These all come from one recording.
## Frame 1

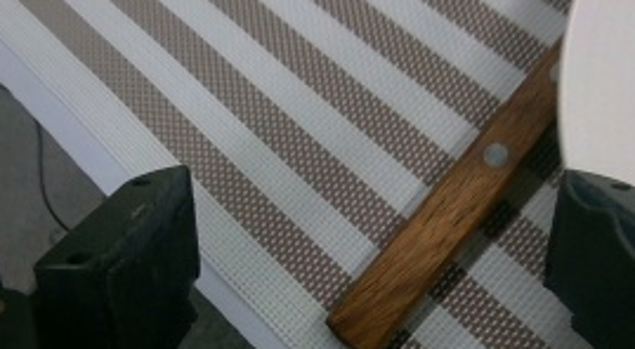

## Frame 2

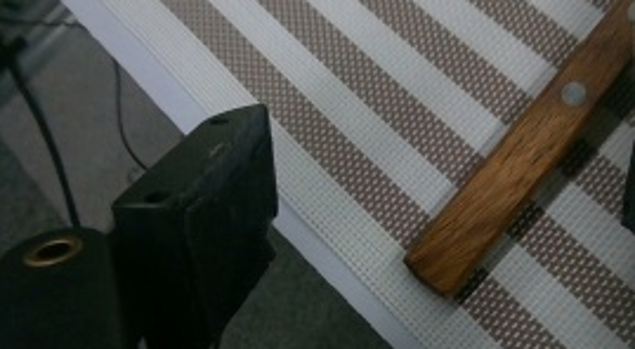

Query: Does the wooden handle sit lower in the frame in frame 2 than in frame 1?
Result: no
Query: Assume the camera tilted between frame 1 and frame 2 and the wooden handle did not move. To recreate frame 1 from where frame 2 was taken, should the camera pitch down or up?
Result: up
